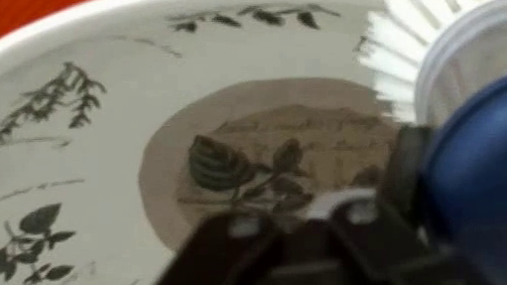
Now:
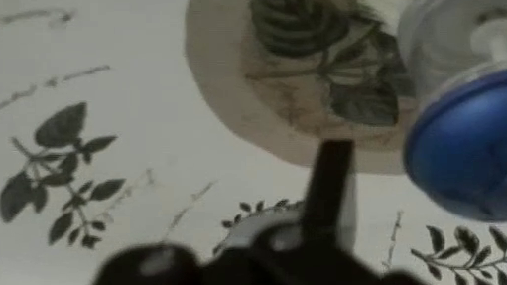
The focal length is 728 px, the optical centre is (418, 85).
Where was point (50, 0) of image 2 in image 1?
[58, 131]
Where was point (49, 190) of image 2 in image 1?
[18, 265]
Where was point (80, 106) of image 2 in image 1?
[57, 206]
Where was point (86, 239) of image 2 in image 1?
out of view
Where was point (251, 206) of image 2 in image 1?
out of view
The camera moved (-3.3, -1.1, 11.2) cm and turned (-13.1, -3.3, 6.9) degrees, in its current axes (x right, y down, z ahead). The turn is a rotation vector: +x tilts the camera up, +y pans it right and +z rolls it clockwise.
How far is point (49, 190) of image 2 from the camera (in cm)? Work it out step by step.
In image 1: (18, 265)
Lens distortion: small
Corrected for the turn = (18, 265) rotated by (13.1, 3.3, -6.9) degrees = (97, 134)
Disparity in y = 134 - 190 = -56 px
Pixels from centre = 134 - 85 = 49 px
Depth = (focal length * move down - pixels from centre * move ahead) / disparity = (728 * (-1.1) - 49 * 11.2) / (-56) = (-800.8 - 548.8) / (-56) = -1349.6 / (-56) = 24.1 cm
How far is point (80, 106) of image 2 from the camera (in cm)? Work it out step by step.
In image 1: (57, 206)
Lens distortion: small
Corrected for the turn = (57, 206) rotated by (13.1, 3.3, -6.9) degrees = (120, 76)
Disparity in x = 120 - 80 = 40 px
Pixels from centre = 120 - 418 = -298 px
Depth = (focal length * move right - pixels from centre * move ahead) / disparity = (728 * (-3.3) - (-298) * 11.2) / 40 = (-2402.4 - (-3337.6)) / 40 = 935.2 / 40 = 23.4 cm
